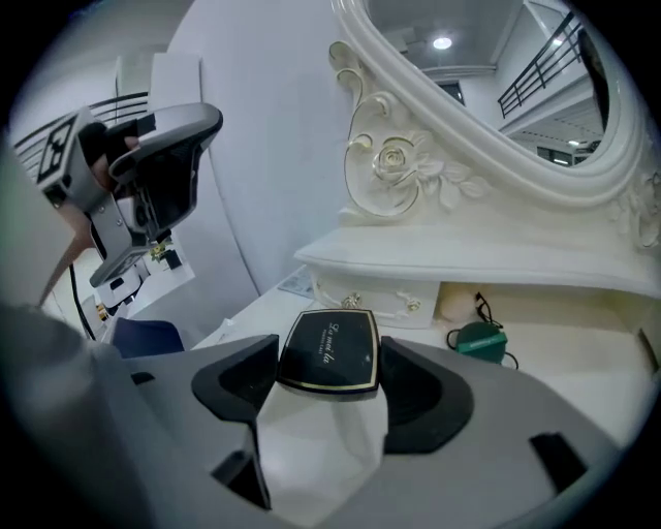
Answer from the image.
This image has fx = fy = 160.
Point (218, 169) lies at a distance from the black compact at (328, 346) of about 78.5 cm.
From where the picture was taken, the black compact at (328, 346) is about 9.9 cm away.
Point (307, 138) is at a depth of 27.6 cm.
The range from the camera to point (466, 346) is 11.2 cm.
